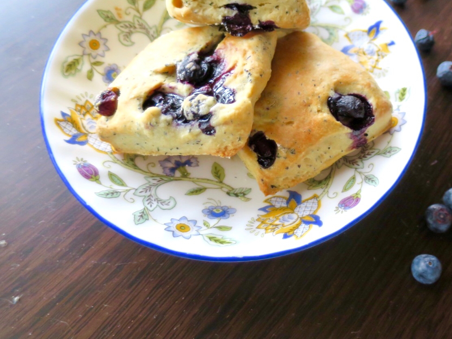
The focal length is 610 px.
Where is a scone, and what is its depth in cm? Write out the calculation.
Location: (188, 94)
Endpoints: (97, 131), (272, 56)
Size in the image = sqrt((272 - 97)^2 + (131 - 56)^2) = 190 px
Actual size: about 8.4 cm
Distance from the camera = focal length * actual size / size in the image = 610 * 8.4 / 190 = 27.0 cm
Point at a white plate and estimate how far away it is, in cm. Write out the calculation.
Location: (207, 181)
Endpoints: (43, 128), (424, 110)
Size in the image = sqrt((424 - 43)^2 + (128 - 110)^2) = 381 px
Actual size: about 17.6 cm
Distance from the camera = focal length * actual size / size in the image = 610 * 17.6 / 381 = 28.2 cm
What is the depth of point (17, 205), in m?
0.290
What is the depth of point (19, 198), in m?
0.291
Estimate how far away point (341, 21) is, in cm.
31.9
